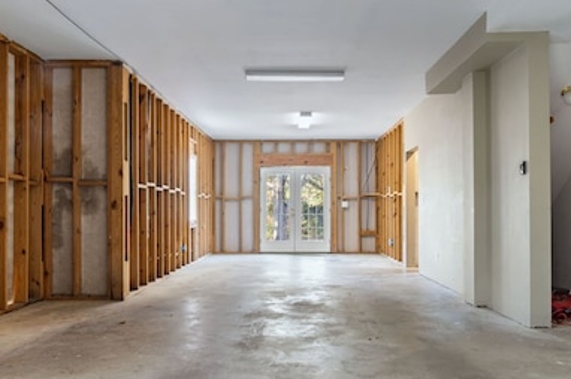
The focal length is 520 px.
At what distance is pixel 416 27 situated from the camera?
521 centimetres

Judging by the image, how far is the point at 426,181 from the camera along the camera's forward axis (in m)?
8.38

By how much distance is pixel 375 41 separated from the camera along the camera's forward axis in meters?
5.59

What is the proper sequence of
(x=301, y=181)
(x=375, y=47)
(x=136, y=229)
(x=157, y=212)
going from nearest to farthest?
1. (x=375, y=47)
2. (x=136, y=229)
3. (x=157, y=212)
4. (x=301, y=181)

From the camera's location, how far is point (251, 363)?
369 cm

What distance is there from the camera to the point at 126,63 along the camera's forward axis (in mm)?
6558

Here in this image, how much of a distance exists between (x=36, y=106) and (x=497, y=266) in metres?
5.69

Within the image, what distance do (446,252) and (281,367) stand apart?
14.6 ft

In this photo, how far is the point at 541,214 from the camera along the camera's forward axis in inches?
190

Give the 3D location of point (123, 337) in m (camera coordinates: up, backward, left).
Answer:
(-1.27, -4.44, 1.39)

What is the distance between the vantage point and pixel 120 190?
6.37 metres

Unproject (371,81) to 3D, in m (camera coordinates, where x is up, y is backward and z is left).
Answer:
(1.52, -7.34, -1.21)

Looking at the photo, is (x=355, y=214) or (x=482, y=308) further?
(x=355, y=214)

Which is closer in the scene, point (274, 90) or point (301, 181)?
point (274, 90)

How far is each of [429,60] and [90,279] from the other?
16.3ft

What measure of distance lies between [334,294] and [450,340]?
250 cm

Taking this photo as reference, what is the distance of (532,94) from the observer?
192 inches

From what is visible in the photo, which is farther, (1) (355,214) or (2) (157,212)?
(1) (355,214)

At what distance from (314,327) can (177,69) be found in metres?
3.83

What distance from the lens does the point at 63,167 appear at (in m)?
6.48

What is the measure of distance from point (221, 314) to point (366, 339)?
1.73 m

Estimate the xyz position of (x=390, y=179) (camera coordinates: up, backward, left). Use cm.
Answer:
(21, -1151, -233)

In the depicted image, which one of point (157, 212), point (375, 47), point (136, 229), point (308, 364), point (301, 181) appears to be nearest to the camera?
point (308, 364)
